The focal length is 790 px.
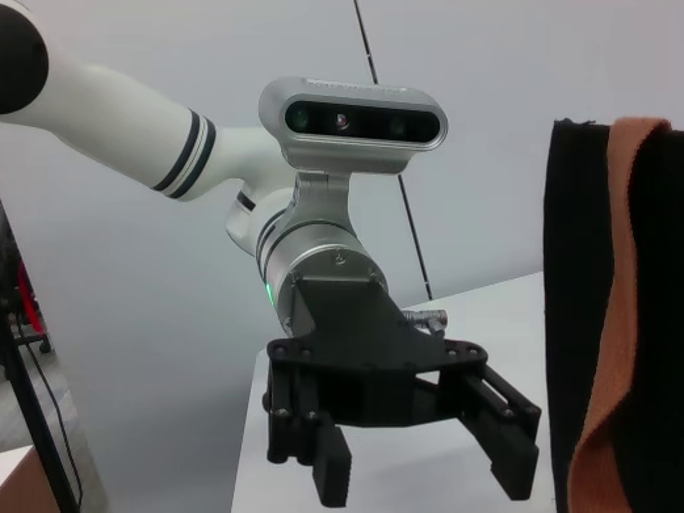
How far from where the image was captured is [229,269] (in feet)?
2.879

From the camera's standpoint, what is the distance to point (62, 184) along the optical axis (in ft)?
2.808

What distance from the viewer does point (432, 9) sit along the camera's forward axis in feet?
2.640

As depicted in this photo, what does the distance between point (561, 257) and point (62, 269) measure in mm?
717

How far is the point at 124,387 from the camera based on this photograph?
0.909m

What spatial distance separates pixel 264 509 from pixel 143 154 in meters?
0.258

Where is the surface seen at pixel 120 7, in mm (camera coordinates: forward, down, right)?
(794, -250, -222)

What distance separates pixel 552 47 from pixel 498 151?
117 mm

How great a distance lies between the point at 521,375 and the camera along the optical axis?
61.2 centimetres

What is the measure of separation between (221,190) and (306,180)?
44.5 centimetres

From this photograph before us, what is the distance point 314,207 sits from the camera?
1.418 feet

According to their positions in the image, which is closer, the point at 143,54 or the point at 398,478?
the point at 398,478

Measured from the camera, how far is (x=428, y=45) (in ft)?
2.663

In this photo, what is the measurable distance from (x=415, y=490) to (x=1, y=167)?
1.901ft

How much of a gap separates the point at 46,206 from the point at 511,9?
20.97 inches

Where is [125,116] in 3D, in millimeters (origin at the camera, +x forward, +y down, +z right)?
(501, -89, -137)

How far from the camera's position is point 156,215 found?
0.864 metres

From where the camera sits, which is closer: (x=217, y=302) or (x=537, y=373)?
(x=537, y=373)

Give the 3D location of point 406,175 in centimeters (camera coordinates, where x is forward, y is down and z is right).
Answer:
(83.9, -8.6, 6.8)

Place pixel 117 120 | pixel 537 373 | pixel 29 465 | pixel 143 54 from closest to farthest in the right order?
pixel 117 120 → pixel 537 373 → pixel 143 54 → pixel 29 465

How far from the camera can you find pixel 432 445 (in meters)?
0.585

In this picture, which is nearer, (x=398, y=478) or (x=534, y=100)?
(x=398, y=478)

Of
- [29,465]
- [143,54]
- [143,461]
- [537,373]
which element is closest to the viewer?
[537,373]
